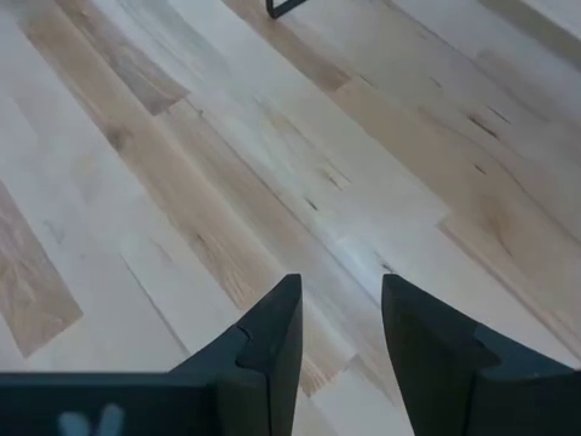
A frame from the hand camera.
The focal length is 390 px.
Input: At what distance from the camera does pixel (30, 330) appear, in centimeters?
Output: 28.3 centimeters.
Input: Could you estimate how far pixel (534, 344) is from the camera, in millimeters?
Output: 263 millimeters.
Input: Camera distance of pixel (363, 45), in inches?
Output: 14.7 inches.
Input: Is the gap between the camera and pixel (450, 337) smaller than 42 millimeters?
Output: Nope.
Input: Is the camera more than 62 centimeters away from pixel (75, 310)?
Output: Nope.
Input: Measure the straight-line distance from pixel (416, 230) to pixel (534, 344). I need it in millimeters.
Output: 112 millimeters.
